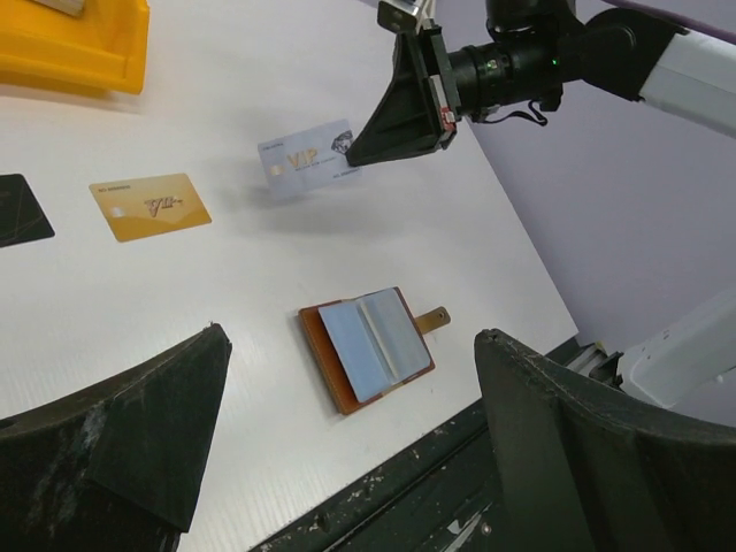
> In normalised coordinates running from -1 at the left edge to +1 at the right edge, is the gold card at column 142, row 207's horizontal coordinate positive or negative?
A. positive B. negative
B.
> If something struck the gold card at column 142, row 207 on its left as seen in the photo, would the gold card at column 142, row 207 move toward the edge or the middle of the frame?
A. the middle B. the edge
A.
